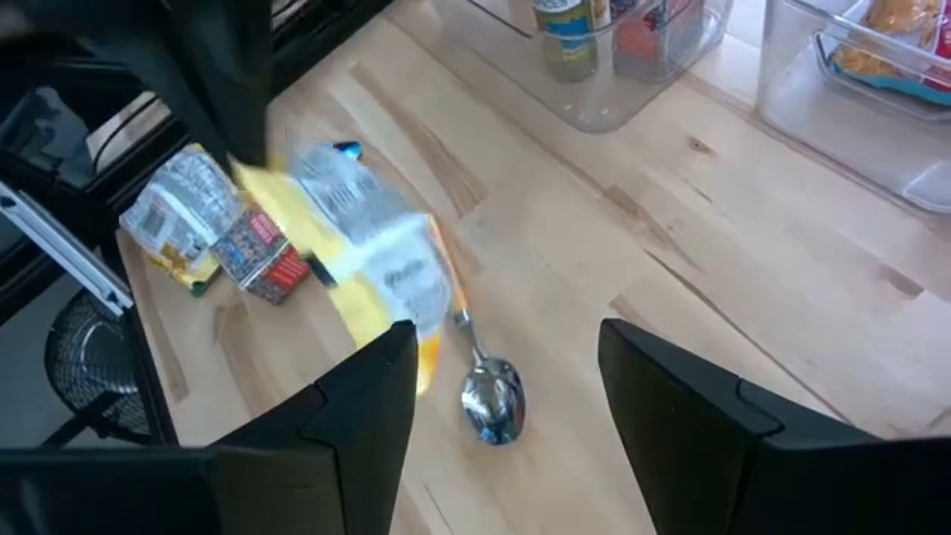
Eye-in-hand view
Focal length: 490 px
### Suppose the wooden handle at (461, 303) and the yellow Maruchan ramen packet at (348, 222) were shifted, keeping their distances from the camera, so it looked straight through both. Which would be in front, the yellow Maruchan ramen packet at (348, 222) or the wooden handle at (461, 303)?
The yellow Maruchan ramen packet

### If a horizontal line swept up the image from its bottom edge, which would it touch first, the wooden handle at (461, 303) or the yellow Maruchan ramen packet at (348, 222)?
The wooden handle

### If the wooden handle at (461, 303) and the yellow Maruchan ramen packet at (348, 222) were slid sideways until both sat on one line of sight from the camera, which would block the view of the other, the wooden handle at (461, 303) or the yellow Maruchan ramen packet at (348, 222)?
The yellow Maruchan ramen packet

